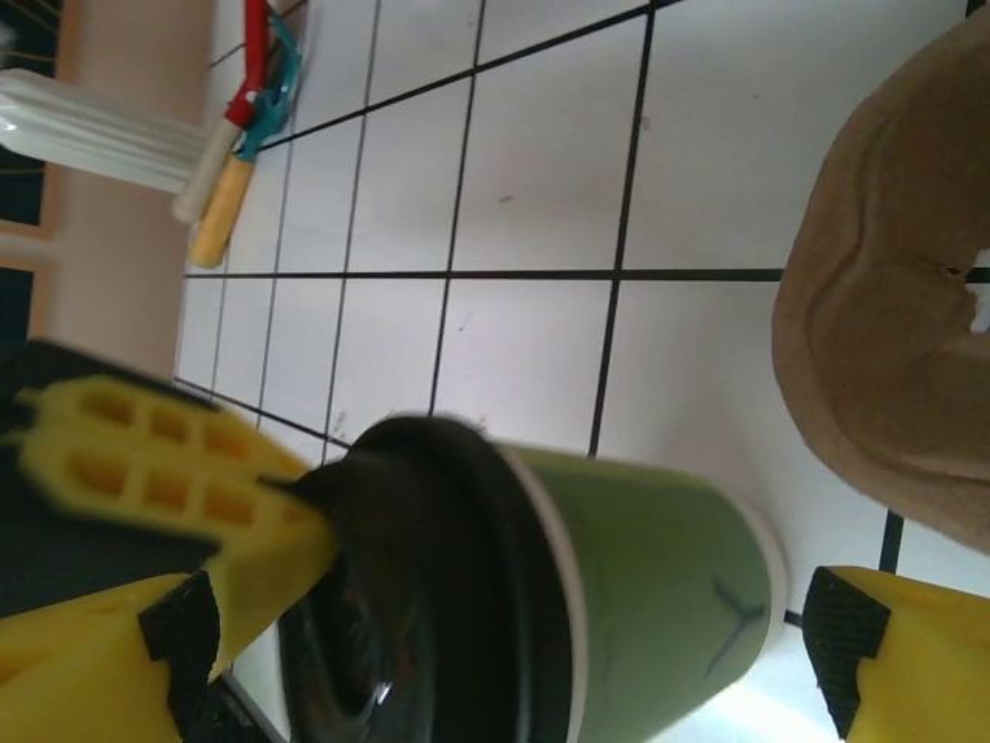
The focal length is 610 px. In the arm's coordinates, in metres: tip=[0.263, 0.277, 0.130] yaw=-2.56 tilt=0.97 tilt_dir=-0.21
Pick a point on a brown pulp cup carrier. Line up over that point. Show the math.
Brown pulp cup carrier: pixel (882, 364)
Going straight down, the gripper lands at: (557, 592)
Gap right in the image ~ 0.030 m
Gap up in the image ~ 0.044 m
Image right, in the arm's axes = (cos(yaw), sin(yaw)) = (cos(-2.56), sin(-2.56)) = (-0.836, -0.549)
Image up, in the arm's axes = (-sin(yaw), cos(yaw)) = (0.549, -0.836)
Move = gap right * image right + gap up * image up = 0.030 * (-0.836, -0.549) + 0.044 * (0.549, -0.836) = (-0.001, -0.053) m
Goal = tip + move = (0.263, 0.277) + (-0.001, -0.053) = (0.262, 0.224) m
Length of the move = sqrt((-0.001)**2 + (-0.053)**2) = 0.053 m
Already lined up (within 0.02 m)? 0.053 >= 0.02, so no
